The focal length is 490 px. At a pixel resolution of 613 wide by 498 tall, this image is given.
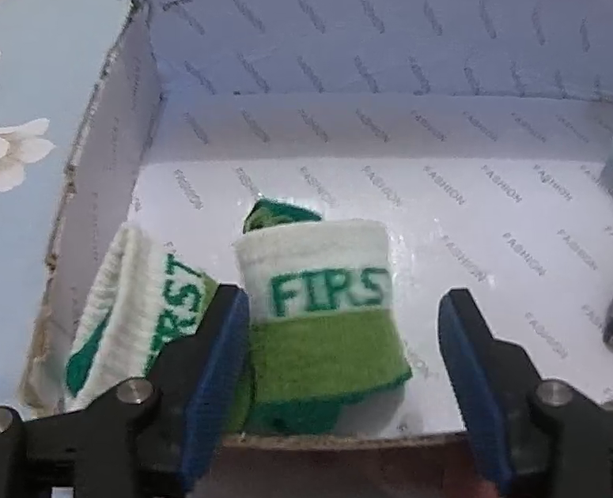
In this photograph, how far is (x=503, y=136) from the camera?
0.21 metres

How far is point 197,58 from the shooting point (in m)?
0.20

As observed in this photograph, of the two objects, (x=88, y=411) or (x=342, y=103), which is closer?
(x=88, y=411)

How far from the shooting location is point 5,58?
0.26 metres

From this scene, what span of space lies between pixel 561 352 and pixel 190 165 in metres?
0.17

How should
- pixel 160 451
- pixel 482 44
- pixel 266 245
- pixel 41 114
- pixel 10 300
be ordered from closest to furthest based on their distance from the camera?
pixel 160 451 → pixel 266 245 → pixel 10 300 → pixel 482 44 → pixel 41 114

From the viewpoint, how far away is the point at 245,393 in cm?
12.3

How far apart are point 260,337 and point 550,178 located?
0.15 m

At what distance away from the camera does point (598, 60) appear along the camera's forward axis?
202 millimetres

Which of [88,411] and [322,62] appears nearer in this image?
[88,411]

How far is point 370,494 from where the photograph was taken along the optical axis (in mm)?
137

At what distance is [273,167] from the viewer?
0.20 meters

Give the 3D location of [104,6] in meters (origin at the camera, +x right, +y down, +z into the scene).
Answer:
(-0.152, -0.170, 0.299)

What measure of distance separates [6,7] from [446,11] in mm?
370

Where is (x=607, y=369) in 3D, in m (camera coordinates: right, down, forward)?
(0.112, 0.050, 0.155)

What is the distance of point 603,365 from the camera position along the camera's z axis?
156 millimetres

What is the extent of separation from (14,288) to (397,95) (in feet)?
0.64

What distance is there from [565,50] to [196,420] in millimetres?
227

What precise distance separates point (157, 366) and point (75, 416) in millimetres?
20

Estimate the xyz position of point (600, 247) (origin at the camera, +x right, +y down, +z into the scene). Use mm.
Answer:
(125, 3, 180)

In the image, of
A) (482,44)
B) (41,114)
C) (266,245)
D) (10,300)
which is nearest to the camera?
(266,245)

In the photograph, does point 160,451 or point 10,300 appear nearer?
point 160,451

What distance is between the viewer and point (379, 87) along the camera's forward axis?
0.22 meters
